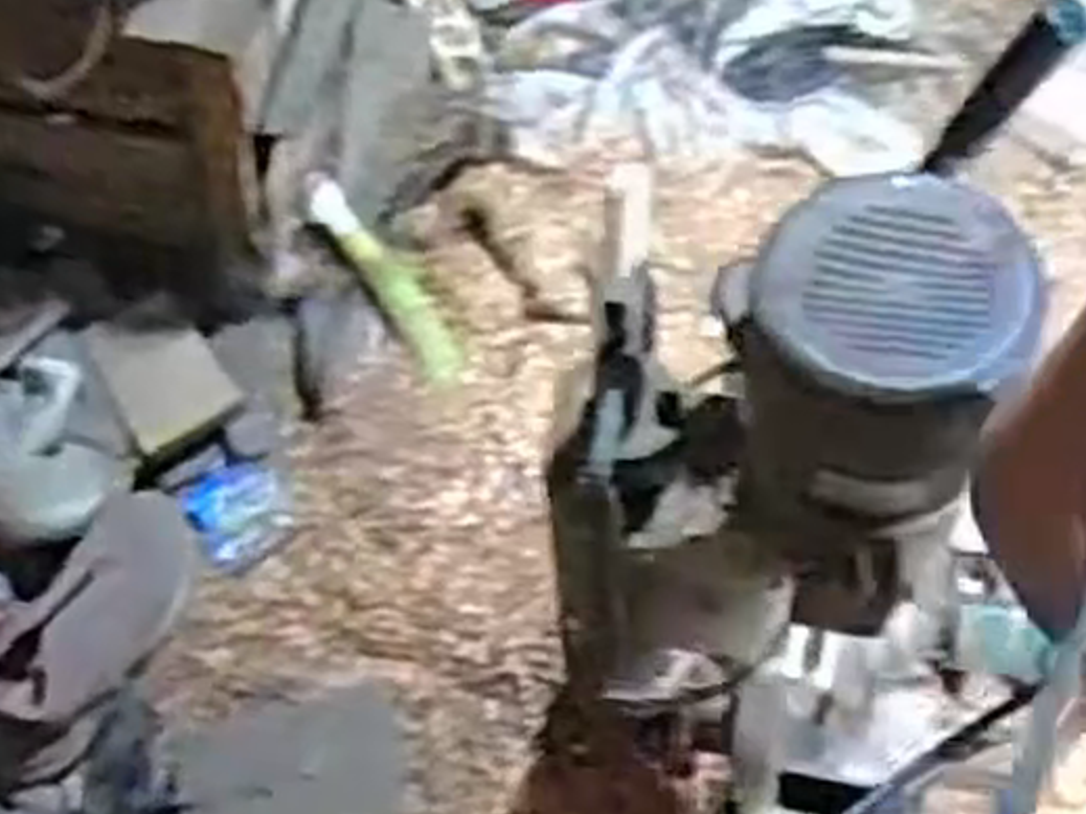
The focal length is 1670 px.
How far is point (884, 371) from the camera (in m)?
0.756
